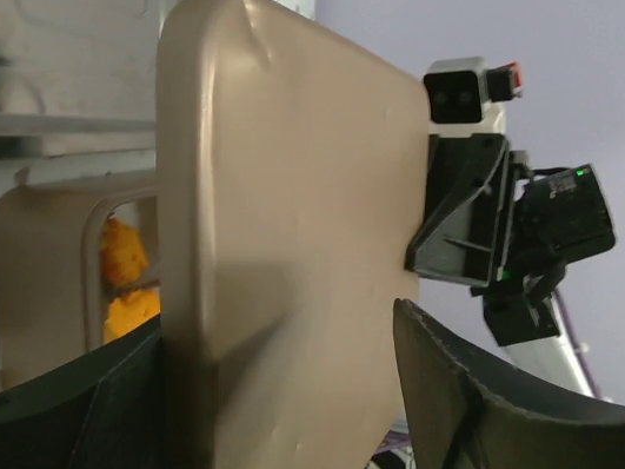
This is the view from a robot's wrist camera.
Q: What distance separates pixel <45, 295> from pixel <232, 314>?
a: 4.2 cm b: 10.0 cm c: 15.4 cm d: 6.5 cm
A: c
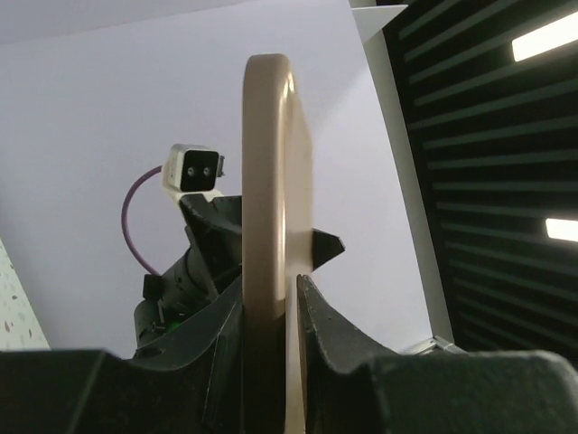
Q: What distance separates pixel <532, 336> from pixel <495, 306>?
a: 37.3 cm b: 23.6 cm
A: a
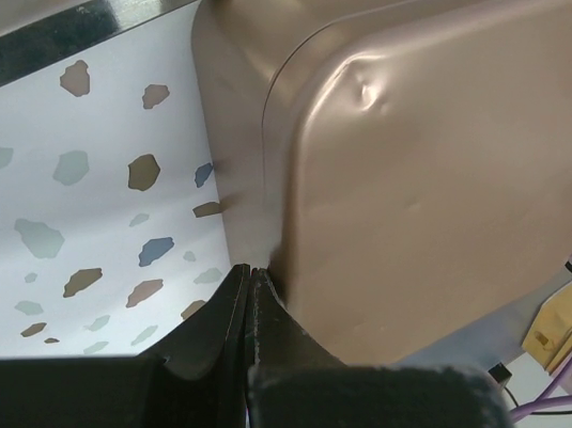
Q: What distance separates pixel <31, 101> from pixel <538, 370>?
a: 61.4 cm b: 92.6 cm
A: b
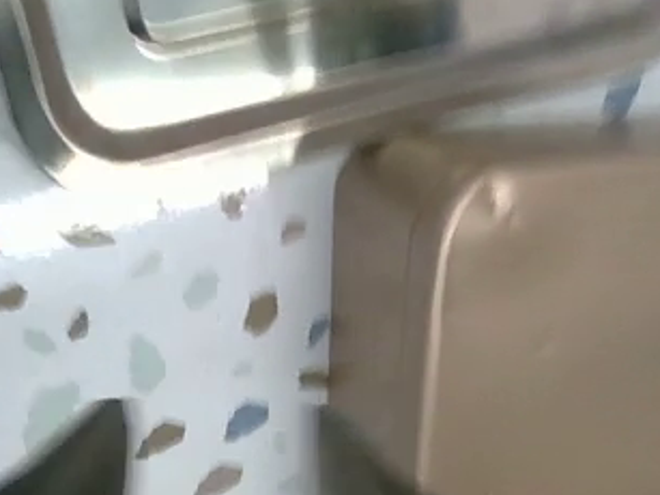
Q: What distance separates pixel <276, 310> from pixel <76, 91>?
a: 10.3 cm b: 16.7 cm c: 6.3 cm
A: a
